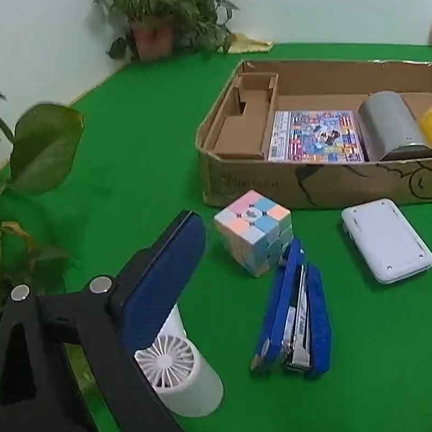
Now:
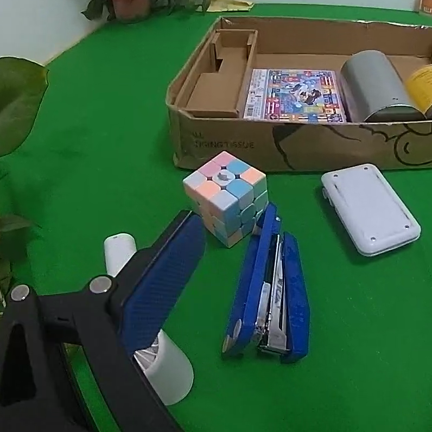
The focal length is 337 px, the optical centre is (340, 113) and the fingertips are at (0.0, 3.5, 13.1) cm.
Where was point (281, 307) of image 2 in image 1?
[305, 329]
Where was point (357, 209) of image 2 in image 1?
[374, 240]
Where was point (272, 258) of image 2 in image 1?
[297, 286]
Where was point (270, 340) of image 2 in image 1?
[295, 358]
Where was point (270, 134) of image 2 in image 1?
[293, 174]
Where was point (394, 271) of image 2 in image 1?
[409, 297]
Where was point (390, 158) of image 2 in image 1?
[405, 193]
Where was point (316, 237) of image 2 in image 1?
[337, 267]
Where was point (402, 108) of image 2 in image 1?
[415, 147]
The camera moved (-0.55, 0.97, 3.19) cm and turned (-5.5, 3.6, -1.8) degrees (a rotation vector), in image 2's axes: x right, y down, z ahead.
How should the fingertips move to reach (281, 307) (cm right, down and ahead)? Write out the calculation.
Match in image 1: (305, 329)
Lens distortion: too large to triangulate
Depth by eye ≈ 22.1 cm
Right of the camera ≈ -4.5 cm
Down from the camera ≈ 14.7 cm
From the fingertips = (right, down, depth) − fingertips = (-4.5, 14.7, 22.1) − (0.0, 3.5, 13.1) = (-4.5, 11.2, 9.0) cm
Between the fingers? no
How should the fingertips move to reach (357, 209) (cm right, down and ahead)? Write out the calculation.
Match in image 1: (374, 240)
Lens distortion: small
Corrected for the turn = (374, 240) rotated by (5.5, -3.6, 1.8) degrees = (349, 204)
Shift in x = 349 − 357 = -8 px, too small to triangulate
Depth by eye ≈ 32.2 cm
Right of the camera ≈ 1.6 cm
Down from the camera ≈ 9.4 cm
From the fingertips = (right, down, depth) − fingertips = (1.6, 9.4, 32.2) − (0.0, 3.5, 13.1) = (1.6, 5.9, 19.1) cm
Between the fingers? no
